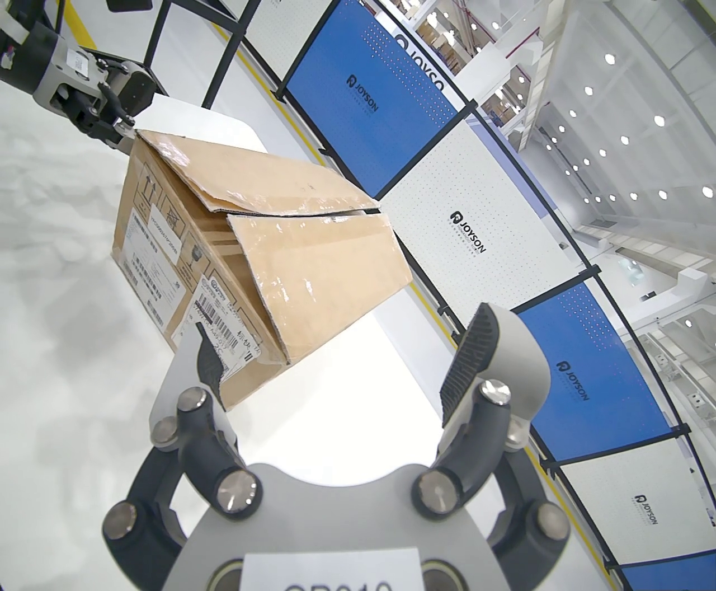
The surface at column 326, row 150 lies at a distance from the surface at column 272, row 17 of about 4.2 feet.
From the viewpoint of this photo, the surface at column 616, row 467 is 6.8 feet away.
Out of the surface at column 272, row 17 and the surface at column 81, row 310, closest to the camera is the surface at column 81, row 310.
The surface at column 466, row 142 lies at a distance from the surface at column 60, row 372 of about 7.9 feet.
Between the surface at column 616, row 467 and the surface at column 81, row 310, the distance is 11.1 feet.
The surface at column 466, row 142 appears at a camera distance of 6.4 feet.
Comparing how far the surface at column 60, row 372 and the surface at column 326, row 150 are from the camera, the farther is the surface at column 326, row 150.
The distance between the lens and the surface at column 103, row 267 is 1.0 feet.
